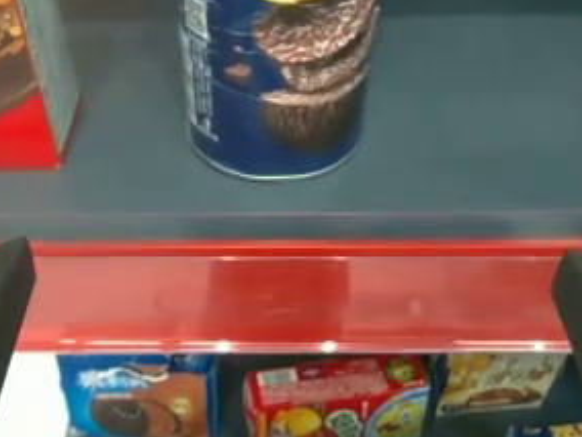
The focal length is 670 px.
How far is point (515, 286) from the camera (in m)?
0.219
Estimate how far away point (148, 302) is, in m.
0.225
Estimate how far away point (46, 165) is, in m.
0.239
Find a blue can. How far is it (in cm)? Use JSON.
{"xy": [277, 54], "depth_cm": 20.0}
